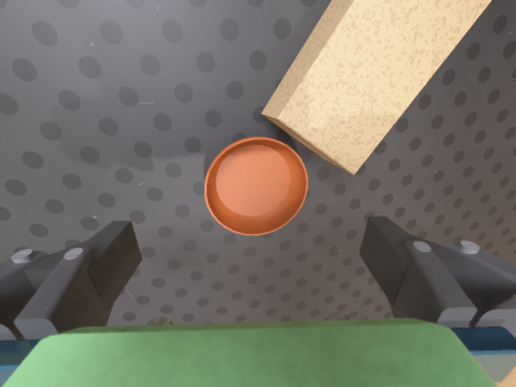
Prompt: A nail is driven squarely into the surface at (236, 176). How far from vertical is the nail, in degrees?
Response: 0

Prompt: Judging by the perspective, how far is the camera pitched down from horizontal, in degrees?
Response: 65

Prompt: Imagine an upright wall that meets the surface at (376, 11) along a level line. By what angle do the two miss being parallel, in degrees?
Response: 90

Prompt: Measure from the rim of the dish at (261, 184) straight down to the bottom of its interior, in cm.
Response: 1.5

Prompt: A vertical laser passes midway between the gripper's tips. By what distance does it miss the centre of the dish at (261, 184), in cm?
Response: 1.2

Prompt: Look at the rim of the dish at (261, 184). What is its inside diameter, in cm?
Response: 6.3

